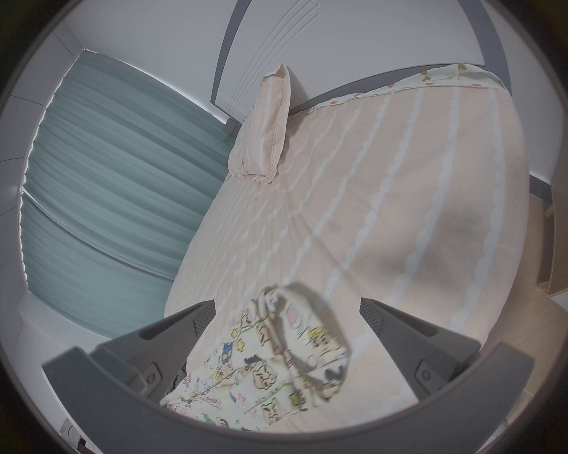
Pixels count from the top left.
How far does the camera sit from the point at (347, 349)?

14.6 centimetres.

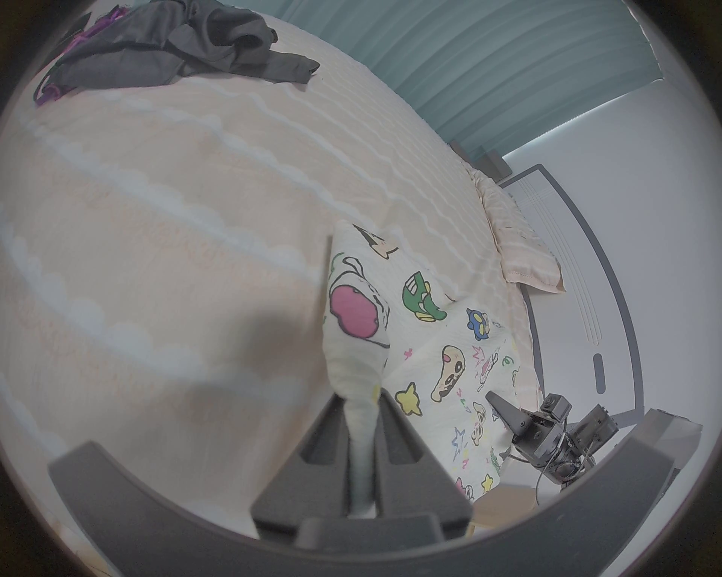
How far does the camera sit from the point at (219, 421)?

6.9 centimetres.

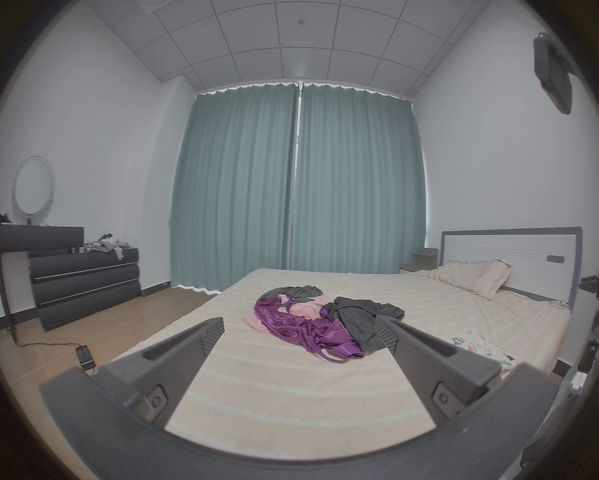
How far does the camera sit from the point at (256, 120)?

172.4 centimetres.

